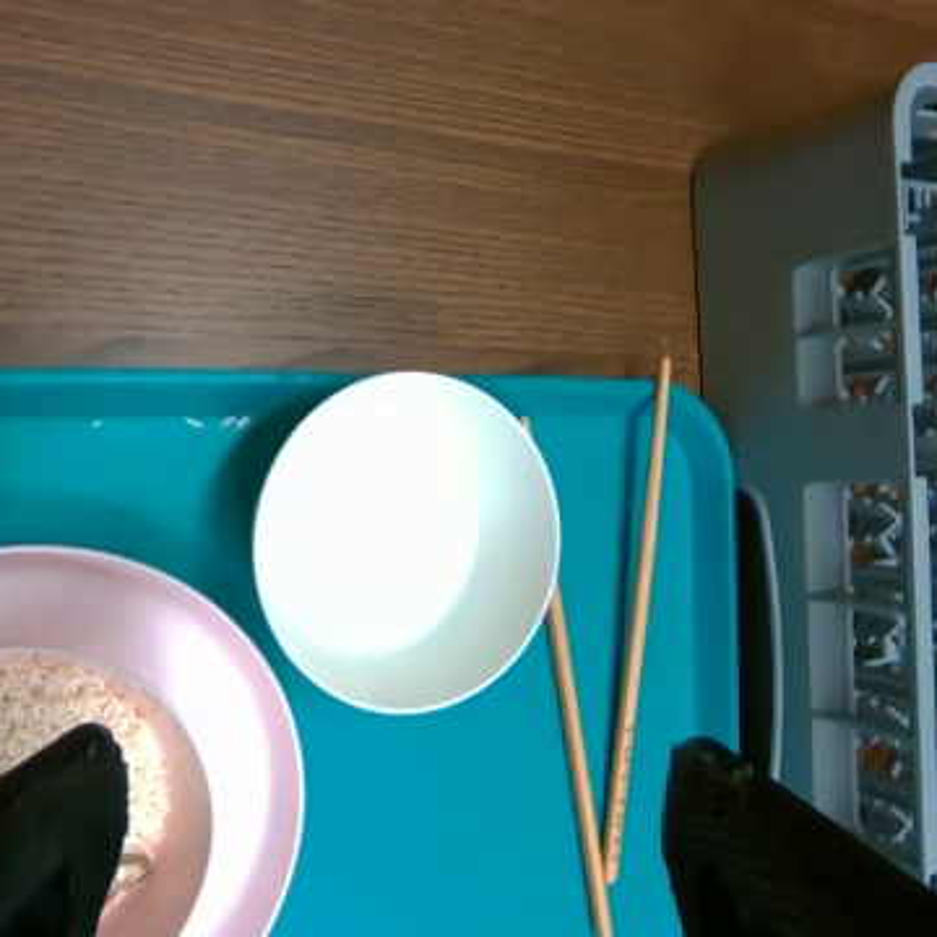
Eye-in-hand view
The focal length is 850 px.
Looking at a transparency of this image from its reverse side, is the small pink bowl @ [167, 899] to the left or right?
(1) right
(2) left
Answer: (1)
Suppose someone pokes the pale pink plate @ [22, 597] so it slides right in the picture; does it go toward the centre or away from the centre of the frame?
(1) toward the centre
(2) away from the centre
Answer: (1)
